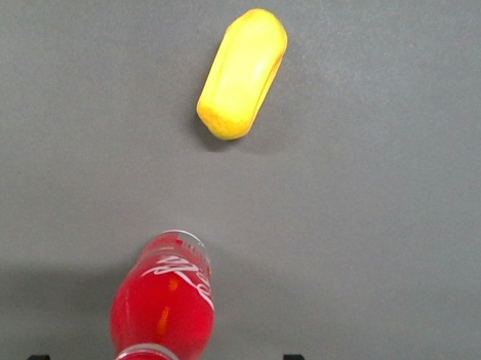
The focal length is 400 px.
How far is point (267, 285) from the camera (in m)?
0.309
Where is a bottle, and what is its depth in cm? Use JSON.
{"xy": [163, 309], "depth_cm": 16.7}
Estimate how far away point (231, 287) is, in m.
0.309
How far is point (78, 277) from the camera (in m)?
0.308
